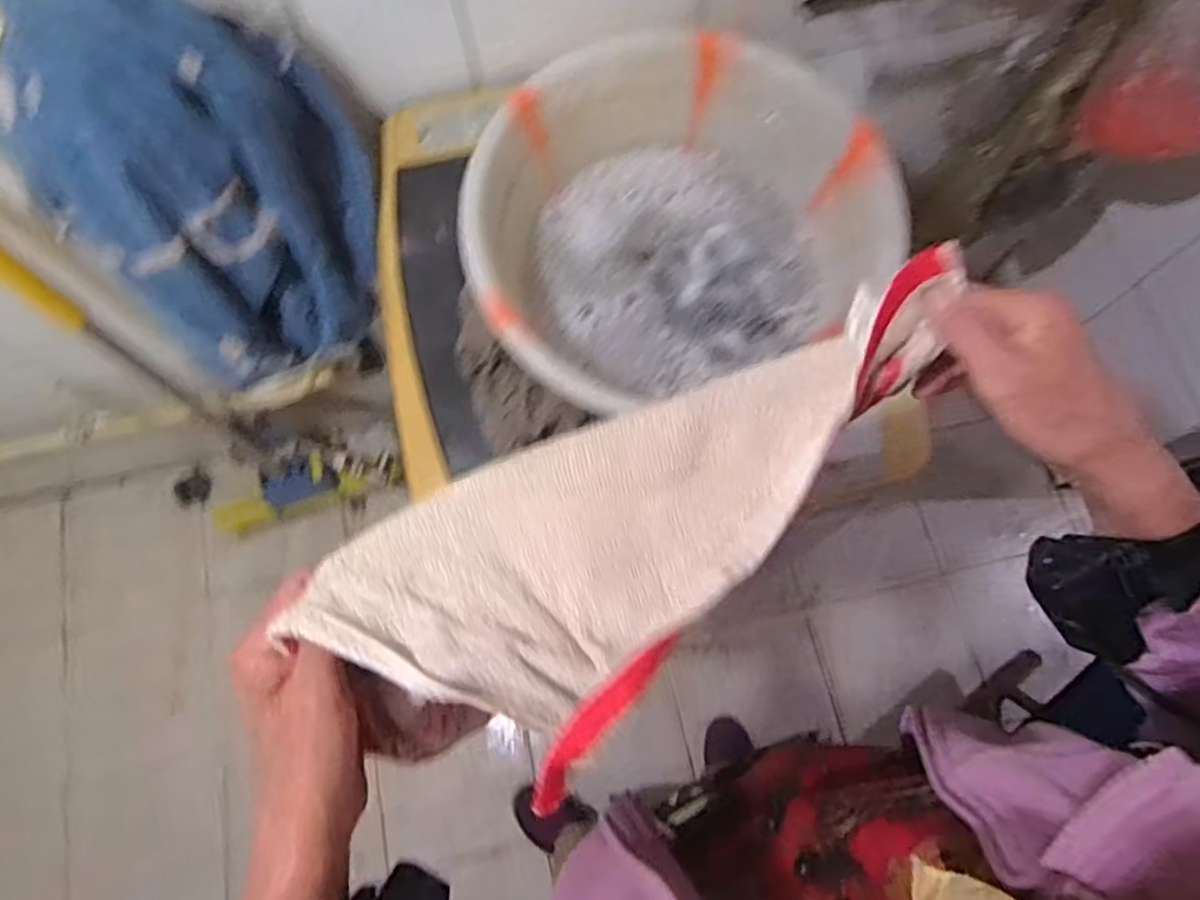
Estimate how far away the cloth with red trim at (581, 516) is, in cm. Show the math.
Edge pixels: (268, 638), (955, 243)
Physical size ≈ 36.0 cm
Size in pixels = sqrt((955 - 268)^2 + (638 - 243)^2) = 792 px
Focal length ≈ 710 px
Depth = focal length * physical size / size in pixels = 710 * 36.0 / 792 = 32.3 cm
